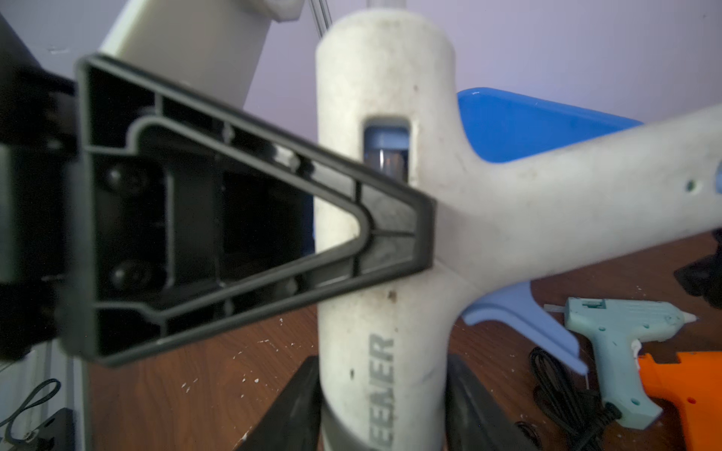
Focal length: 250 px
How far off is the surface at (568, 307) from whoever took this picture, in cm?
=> 27.8 cm
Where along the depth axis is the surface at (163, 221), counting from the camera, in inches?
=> 2.6 in
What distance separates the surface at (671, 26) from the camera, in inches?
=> 11.7 in
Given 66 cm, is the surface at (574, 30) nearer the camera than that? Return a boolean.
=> true
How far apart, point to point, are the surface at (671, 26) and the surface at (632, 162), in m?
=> 0.415 m
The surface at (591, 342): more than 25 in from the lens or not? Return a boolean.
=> false
